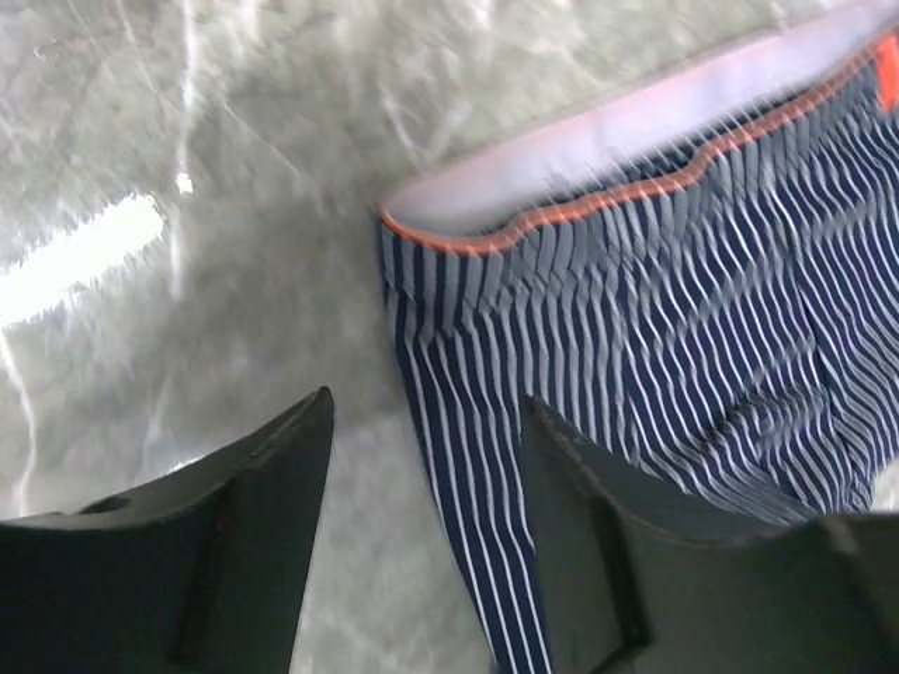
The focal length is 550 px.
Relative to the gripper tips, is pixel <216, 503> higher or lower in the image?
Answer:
lower
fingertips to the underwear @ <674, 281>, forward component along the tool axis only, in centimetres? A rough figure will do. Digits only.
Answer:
8
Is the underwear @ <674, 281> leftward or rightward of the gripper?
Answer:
right
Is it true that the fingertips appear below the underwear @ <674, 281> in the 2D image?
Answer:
yes
